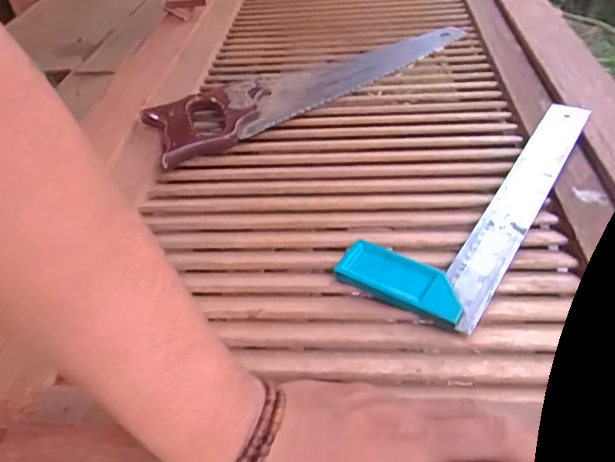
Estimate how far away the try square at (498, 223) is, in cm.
45.0
